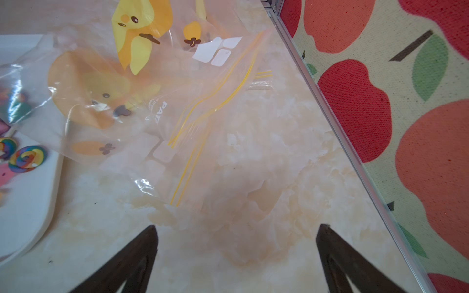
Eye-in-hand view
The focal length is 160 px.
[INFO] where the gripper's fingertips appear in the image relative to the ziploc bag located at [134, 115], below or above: below
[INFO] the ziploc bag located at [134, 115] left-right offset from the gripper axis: 13 cm left
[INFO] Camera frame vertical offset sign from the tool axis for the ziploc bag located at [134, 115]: up
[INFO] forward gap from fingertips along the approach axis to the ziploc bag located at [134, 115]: 14 cm
